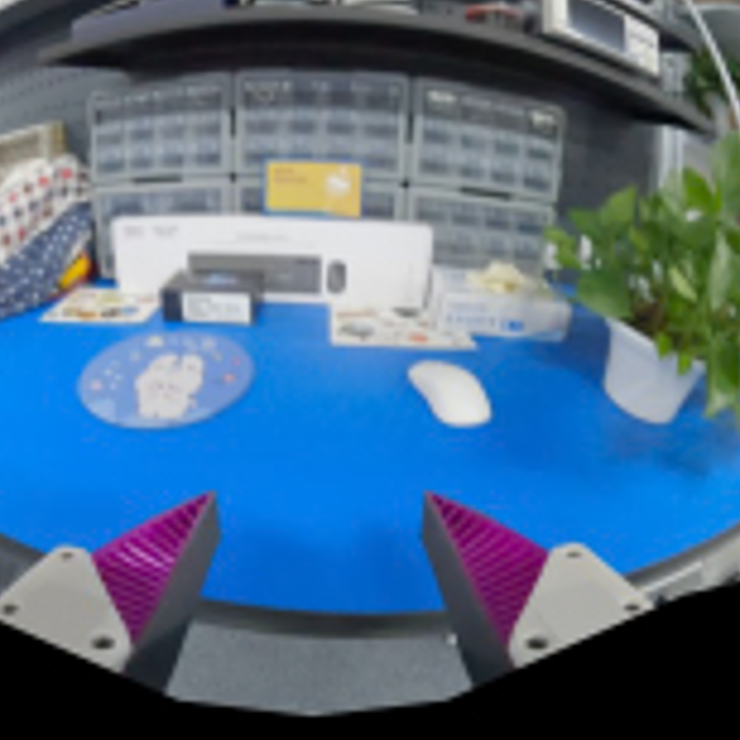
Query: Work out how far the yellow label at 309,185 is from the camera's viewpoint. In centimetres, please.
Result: 57.3 centimetres.
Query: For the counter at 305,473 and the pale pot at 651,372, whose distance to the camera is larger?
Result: The pale pot.
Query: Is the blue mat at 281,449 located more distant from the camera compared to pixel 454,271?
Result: Nope.
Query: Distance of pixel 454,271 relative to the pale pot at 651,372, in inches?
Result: 14.2 inches.
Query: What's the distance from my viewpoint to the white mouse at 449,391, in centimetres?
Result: 44.6 centimetres.
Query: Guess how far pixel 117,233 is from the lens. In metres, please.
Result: 0.587 metres.
